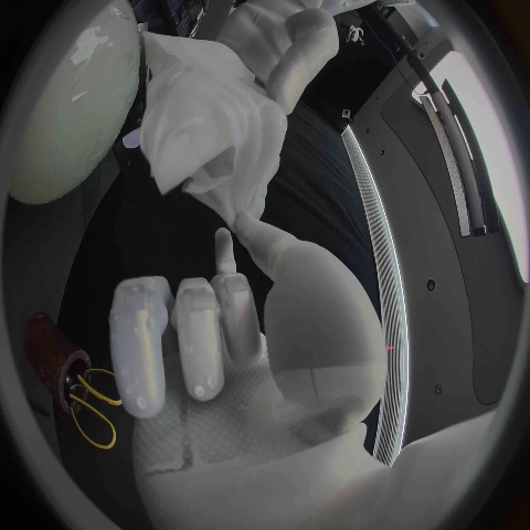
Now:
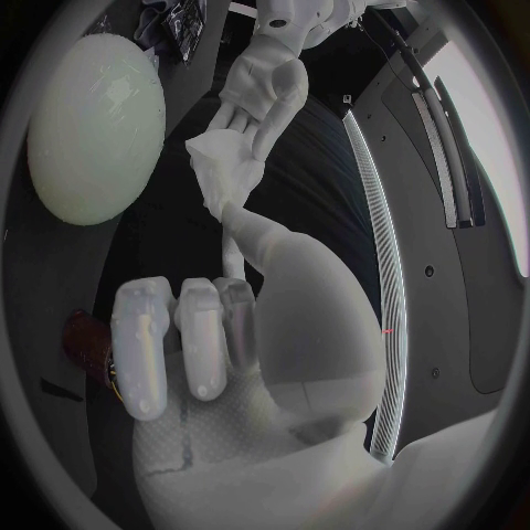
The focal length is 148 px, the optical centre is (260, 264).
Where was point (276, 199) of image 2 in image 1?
[275, 208]
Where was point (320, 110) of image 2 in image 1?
[319, 124]
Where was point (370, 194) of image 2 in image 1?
[369, 209]
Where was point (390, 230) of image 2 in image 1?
[390, 245]
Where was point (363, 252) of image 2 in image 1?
[363, 267]
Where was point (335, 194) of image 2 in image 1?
[334, 208]
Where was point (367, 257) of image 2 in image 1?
[366, 273]
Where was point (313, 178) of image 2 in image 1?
[312, 189]
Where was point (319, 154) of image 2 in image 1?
[319, 166]
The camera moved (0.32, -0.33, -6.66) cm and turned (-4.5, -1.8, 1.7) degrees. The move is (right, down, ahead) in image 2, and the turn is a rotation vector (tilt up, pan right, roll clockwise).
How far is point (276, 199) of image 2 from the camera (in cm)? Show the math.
In image 1: (275, 208)
Lens distortion: too large to triangulate
Depth ≈ 82.0 cm
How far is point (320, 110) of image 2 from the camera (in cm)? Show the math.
In image 1: (319, 124)
Lens distortion: too large to triangulate
Depth ≈ 152.0 cm
